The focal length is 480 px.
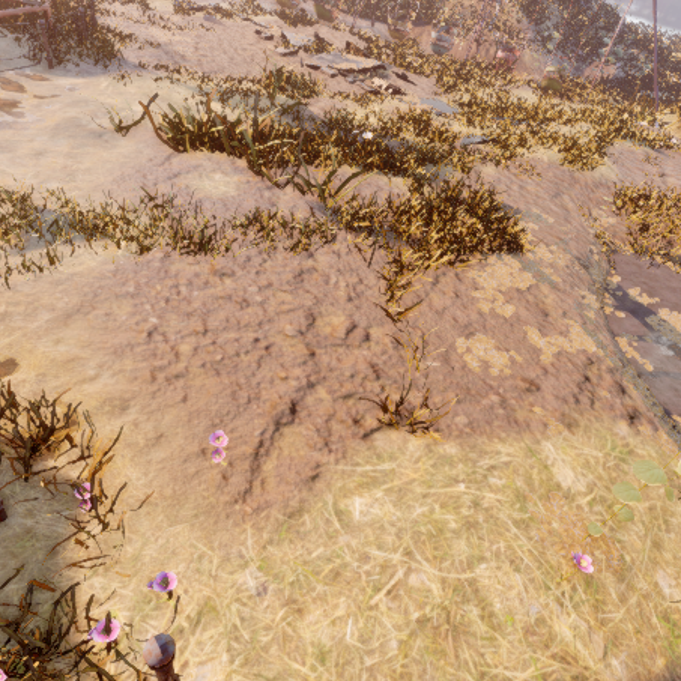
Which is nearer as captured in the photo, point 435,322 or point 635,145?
point 435,322

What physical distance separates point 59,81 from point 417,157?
836cm

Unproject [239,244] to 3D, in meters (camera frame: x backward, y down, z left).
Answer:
(-7.57, -1.44, 1.52)

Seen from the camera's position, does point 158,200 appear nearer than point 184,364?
No

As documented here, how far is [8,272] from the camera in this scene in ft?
19.9

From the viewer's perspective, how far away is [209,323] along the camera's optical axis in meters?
6.13

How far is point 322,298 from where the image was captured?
22.5ft

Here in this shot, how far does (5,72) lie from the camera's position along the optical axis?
11.6 metres

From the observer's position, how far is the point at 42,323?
18.5 feet

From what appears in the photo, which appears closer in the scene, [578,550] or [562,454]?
[578,550]

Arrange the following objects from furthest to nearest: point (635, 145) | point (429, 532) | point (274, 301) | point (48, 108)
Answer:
point (635, 145)
point (48, 108)
point (274, 301)
point (429, 532)

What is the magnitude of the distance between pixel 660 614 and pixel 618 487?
1625 mm

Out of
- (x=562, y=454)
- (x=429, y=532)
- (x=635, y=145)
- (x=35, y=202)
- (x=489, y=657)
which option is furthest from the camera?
(x=635, y=145)

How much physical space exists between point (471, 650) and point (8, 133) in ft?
36.0

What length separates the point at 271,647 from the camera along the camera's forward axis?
3.37 meters

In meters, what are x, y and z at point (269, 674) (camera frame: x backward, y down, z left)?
(-3.23, 2.35, 0.49)

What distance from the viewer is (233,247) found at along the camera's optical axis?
7.47m

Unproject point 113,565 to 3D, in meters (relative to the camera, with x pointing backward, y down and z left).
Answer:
(-3.69, 1.76, 1.76)

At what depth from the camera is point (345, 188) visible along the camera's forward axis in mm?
9876

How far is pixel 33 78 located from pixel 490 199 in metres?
10.6

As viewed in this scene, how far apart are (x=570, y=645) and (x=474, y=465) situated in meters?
1.80

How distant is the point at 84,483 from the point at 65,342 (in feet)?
7.24

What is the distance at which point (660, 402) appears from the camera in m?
7.18
